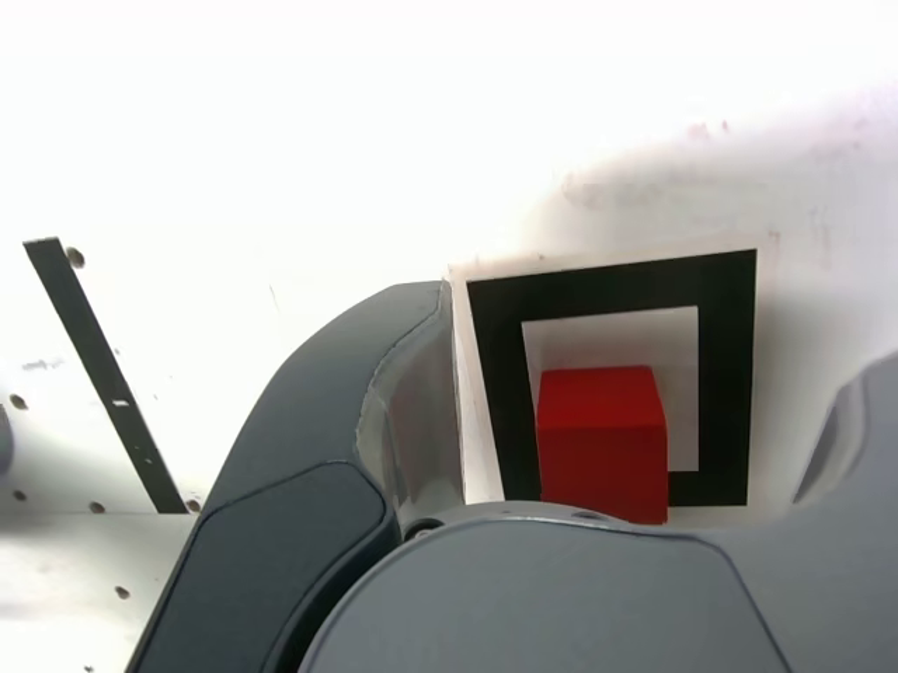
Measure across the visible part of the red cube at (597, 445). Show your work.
Physical size ≈ 3.8 cm
Edge pixels: (539, 445), (665, 445)
Size in pixels = 665 - 539 = 126 px
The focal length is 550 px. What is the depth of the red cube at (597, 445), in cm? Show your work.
Depth = focal length × physical size / size in pixels = 550 × 3.8 / 126 = 16.6 cm
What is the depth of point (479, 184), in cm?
18.7
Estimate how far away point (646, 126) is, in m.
0.170
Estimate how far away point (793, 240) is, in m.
0.175
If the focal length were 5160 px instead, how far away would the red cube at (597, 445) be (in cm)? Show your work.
Depth = focal length × physical size / size in pixels = 5160 × 3.8 / 126 = 155.6 cm
